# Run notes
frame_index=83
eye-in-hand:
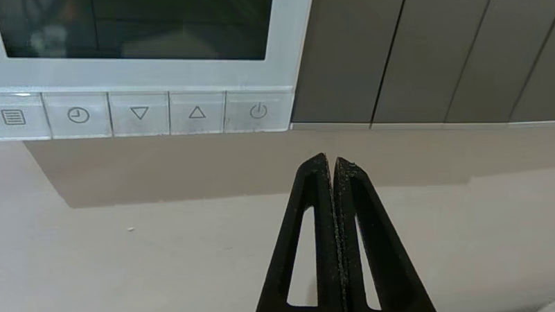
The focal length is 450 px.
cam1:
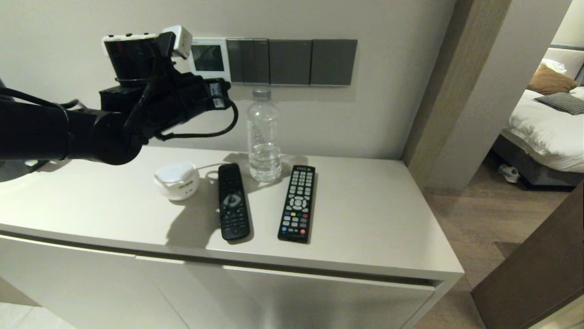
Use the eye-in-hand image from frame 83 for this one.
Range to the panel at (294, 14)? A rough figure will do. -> 12 cm.
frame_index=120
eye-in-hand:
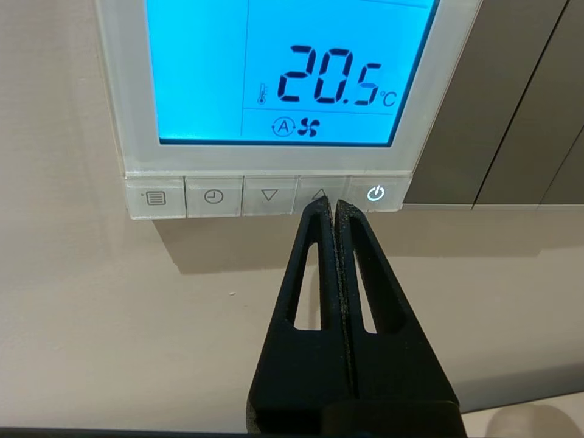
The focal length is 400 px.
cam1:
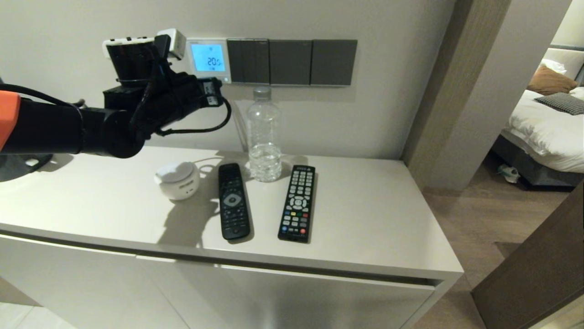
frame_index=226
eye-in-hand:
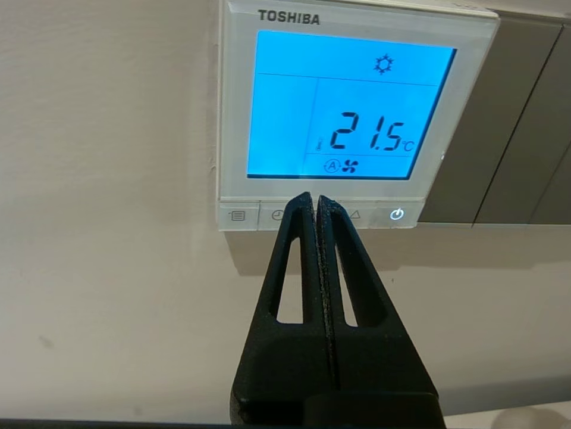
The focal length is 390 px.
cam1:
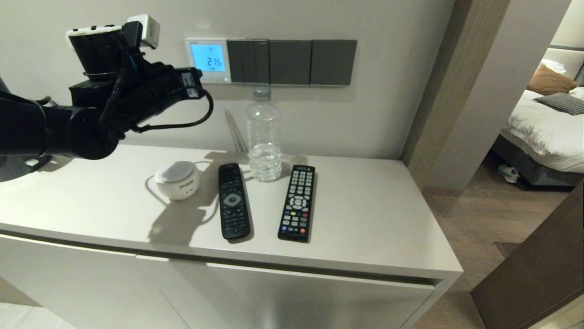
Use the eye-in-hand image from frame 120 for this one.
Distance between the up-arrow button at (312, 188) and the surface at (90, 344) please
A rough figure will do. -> Straight line: 13 cm.
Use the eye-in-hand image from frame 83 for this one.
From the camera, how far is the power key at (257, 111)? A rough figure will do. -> That's 14 cm.
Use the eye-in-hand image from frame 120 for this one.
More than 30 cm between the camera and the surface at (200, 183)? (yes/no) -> No.
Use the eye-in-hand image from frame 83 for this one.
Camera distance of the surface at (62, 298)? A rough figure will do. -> The surface at (62, 298) sits about 20 cm away.
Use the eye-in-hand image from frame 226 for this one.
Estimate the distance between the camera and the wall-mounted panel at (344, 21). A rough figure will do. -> Roughly 11 cm from the viewpoint.
